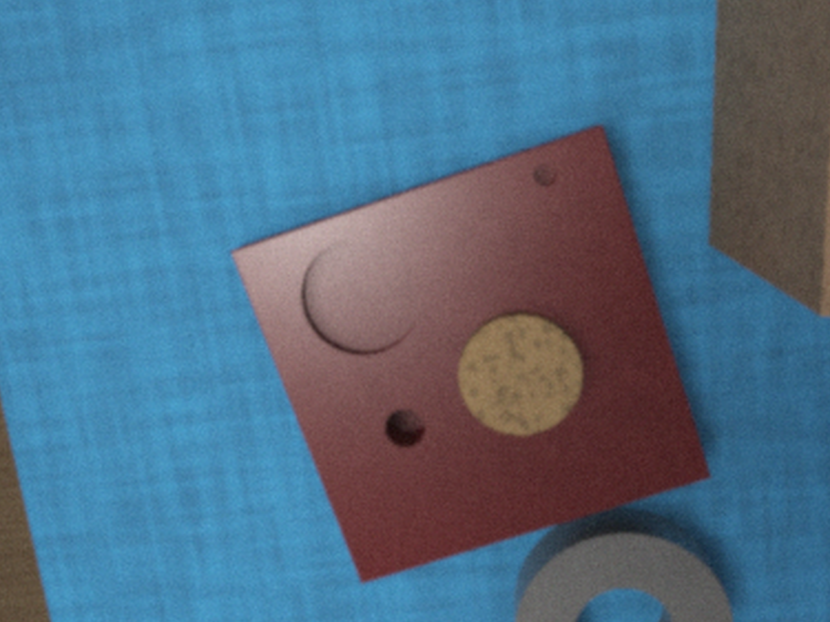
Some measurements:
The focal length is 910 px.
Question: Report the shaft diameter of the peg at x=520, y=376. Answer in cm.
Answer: About 4 cm.

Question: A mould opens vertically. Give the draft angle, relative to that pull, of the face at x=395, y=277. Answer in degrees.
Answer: About 90°.

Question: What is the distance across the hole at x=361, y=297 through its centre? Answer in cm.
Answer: About 4 cm.

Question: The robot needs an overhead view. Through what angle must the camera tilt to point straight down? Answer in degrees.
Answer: About 14°.

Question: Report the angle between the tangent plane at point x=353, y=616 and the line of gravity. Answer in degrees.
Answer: About 90°.

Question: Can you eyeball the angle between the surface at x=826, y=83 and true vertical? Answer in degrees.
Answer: About 2°.

